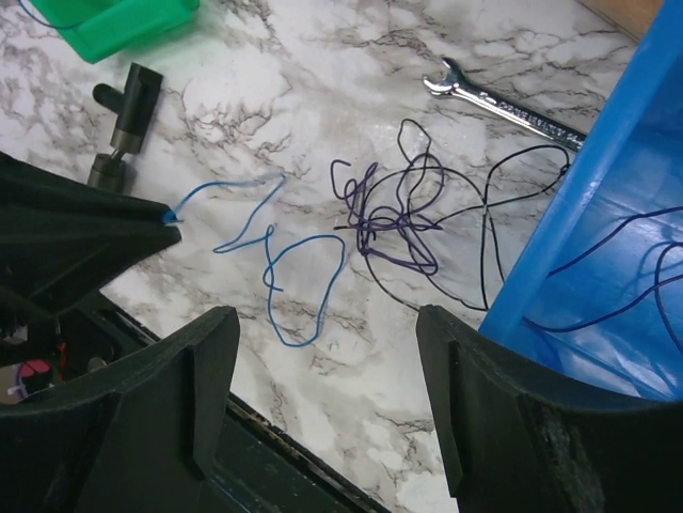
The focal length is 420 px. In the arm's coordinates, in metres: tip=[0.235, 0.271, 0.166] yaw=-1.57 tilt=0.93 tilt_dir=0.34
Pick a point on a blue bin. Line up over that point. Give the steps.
Blue bin: at (624, 173)
Where the gripper would land: (425, 284)
Offset right in the image ≈ 0.115 m
Offset up in the image ≈ 0.064 m
Image right, in the arm's axes = (cos(yaw), sin(yaw)) = (cos(-1.57), sin(-1.57)) = (0.001, -1.000)
Image up, in the arm's axes = (-sin(yaw), cos(yaw)) = (1.000, 0.001)
Move = offset right × image right + offset up × image up = 0.115 × (0.001, -1.000) + 0.064 × (1.000, 0.001) = (0.064, -0.115) m
Target = tip + move = (0.235, 0.271) + (0.064, -0.115) = (0.299, 0.156) m
Distance to move = √(0.064² + (-0.115)²) = 0.132 m
Lined up before the move (within 0.02 m)? 0.132 ≥ 0.02, so no
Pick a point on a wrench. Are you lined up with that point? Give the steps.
Wrench: at (454, 86)
Where the gripper would land: (425, 284)
Offset right in the image ≈ 0.022 m
Offset up in the image ≈ 0.129 m
Image right, in the arm's axes = (cos(yaw), sin(yaw)) = (cos(-1.57), sin(-1.57)) = (0.001, -1.000)
Image up, in the arm's axes = (-sin(yaw), cos(yaw)) = (1.000, 0.001)
Move = offset right × image right + offset up × image up = 0.022 × (0.001, -1.000) + 0.129 × (1.000, 0.001) = (0.129, -0.022) m
Target = tip + move = (0.235, 0.271) + (0.129, -0.022) = (0.364, 0.249) m
Distance to move = √(0.129² + (-0.022)²) = 0.131 m
Lined up (within 0.02 m)? 0.131 ≥ 0.02, so no
